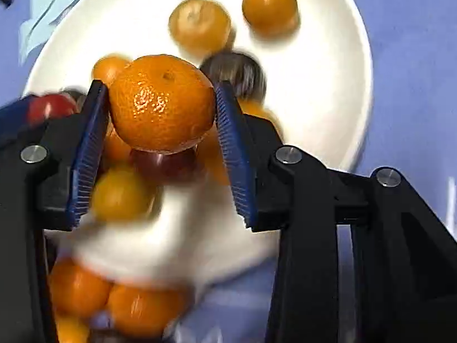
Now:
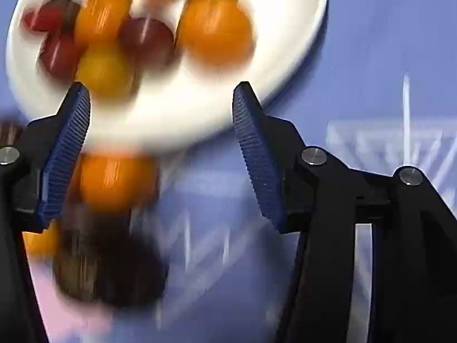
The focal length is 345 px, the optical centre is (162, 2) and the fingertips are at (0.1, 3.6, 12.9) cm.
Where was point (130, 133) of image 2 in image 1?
[152, 254]
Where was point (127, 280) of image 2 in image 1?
out of view
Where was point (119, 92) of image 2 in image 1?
[137, 217]
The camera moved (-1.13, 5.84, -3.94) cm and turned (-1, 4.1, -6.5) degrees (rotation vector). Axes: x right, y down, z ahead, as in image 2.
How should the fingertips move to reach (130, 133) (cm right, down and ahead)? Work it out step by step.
Match in image 1: (152, 254)
Lens distortion: too large to triangulate
Depth by eye ~ 18.4 cm
Right of the camera ~ -1.8 cm
Down from the camera ~ 7.4 cm
From the fingertips = (right, down, depth) - fingertips = (-1.8, 7.4, 18.4) - (0.1, 3.6, 12.9) = (-1.9, 3.8, 5.5) cm
Between the fingers? no
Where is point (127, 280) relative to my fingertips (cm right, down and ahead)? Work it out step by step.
Match in image 1: out of view, so can't triangulate
Depth by eye ~ 12.1 cm
Right of the camera ~ -1.7 cm
Down from the camera ~ 12.9 cm
From the fingertips = (right, down, depth) - fingertips = (-1.7, 12.9, 12.1) - (0.1, 3.6, 12.9) = (-1.8, 9.3, -0.8) cm
Between the fingers? no
